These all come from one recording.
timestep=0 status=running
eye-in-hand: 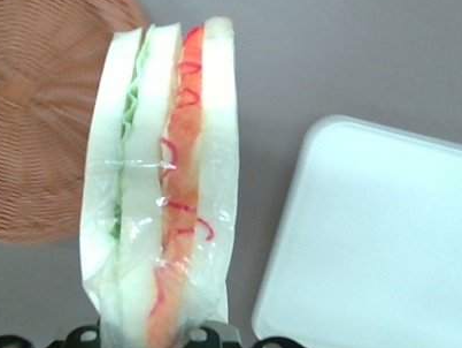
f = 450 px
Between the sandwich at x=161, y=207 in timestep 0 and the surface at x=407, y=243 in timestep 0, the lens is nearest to the sandwich at x=161, y=207 in timestep 0.
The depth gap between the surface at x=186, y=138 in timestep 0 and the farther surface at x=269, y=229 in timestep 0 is 34.4 centimeters.
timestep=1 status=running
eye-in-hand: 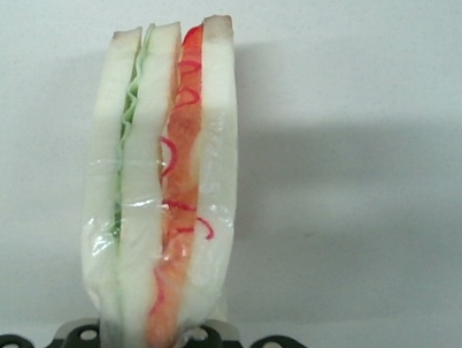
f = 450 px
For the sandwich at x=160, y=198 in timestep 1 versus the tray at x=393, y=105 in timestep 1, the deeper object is the tray.
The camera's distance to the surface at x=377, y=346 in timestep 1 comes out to 26.3 centimeters.
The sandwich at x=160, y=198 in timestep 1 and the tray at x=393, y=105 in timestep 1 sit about 14.8 centimeters from each other.
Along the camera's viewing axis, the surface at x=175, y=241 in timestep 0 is 12.7 centimeters out.
